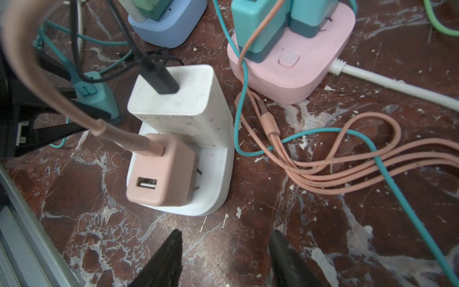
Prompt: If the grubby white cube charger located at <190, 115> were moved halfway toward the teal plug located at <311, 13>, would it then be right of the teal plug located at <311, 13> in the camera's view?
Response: No.

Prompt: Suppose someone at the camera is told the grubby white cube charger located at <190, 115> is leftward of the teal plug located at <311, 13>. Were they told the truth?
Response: Yes.

